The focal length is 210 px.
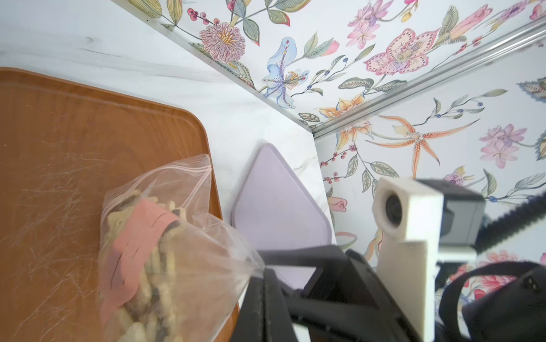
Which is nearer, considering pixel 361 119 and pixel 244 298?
pixel 244 298

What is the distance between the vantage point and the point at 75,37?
0.22 metres

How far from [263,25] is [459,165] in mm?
568

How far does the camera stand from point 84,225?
18.2 centimetres

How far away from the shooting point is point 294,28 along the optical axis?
397 millimetres

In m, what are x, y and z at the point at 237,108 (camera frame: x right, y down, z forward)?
(-0.073, -0.120, 0.417)

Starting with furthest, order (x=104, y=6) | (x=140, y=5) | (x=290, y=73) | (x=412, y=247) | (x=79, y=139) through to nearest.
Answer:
(x=290, y=73), (x=140, y=5), (x=104, y=6), (x=79, y=139), (x=412, y=247)

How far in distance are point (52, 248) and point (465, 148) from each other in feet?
2.53

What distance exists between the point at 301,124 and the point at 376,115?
0.24m

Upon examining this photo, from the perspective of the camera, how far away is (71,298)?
6.51 inches

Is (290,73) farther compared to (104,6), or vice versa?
(290,73)

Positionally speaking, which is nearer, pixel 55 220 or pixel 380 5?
pixel 55 220

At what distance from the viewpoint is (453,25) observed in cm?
46.0

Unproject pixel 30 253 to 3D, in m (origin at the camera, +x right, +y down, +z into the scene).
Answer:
(-0.185, 0.059, 0.153)

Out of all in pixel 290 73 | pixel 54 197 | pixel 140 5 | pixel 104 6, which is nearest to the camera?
pixel 54 197

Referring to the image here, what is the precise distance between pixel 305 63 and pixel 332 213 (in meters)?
0.46

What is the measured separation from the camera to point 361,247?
652 millimetres

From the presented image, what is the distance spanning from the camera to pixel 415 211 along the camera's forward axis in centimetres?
11.2

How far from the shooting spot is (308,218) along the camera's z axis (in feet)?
1.67

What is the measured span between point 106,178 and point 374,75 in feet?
2.04

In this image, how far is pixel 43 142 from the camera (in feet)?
0.57

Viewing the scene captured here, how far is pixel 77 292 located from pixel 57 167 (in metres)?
0.10

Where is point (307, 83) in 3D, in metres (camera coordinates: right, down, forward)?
(0.091, -0.217, 0.548)
